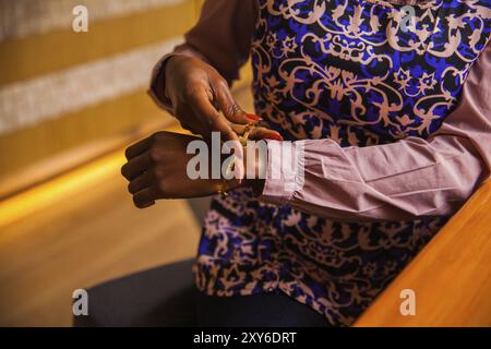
The shirt cuff at <283, 171> — depth?
approximately 1.19 meters

need distance the point at <439, 50> to the shirt cuff at <283, 171>
approximately 0.30 meters

If you stretched a string from the point at <383, 4> straight to the point at <211, 12>, how long would it be?
approximately 0.29 meters

